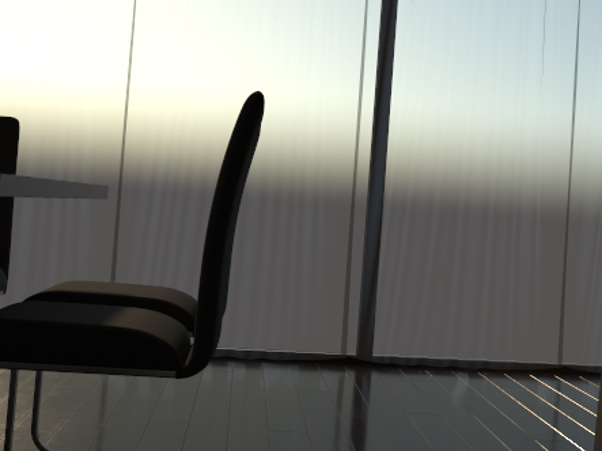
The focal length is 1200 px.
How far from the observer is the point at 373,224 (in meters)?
5.77

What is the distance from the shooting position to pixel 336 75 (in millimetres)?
5729

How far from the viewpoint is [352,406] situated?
458cm

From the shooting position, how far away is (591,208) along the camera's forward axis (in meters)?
5.92

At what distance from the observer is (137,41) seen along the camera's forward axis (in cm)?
559

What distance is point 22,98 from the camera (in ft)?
18.1

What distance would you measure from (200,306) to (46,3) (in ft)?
11.6

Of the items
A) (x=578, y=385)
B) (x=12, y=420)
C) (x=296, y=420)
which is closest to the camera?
(x=12, y=420)

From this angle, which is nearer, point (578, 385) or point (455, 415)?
point (455, 415)

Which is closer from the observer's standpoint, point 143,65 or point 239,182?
point 239,182

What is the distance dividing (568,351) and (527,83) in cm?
135

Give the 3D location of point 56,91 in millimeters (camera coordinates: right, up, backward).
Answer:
(-1114, 615, -5544)

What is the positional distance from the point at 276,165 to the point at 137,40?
34.3 inches

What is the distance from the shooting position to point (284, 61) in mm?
5731

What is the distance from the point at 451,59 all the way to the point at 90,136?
1.77 m

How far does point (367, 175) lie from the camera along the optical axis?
19.0 feet

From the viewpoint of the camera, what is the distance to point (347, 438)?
3.95 m

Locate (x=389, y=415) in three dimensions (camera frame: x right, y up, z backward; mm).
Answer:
(327, -695, -4446)

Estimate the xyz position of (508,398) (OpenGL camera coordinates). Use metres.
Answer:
(0.87, -0.73, -5.02)

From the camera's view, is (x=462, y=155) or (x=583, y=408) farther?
(x=462, y=155)

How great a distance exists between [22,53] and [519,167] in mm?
2440

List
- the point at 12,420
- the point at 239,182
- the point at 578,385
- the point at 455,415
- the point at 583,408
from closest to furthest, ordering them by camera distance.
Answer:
the point at 239,182
the point at 12,420
the point at 455,415
the point at 583,408
the point at 578,385

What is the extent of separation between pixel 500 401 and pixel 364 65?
1779 mm
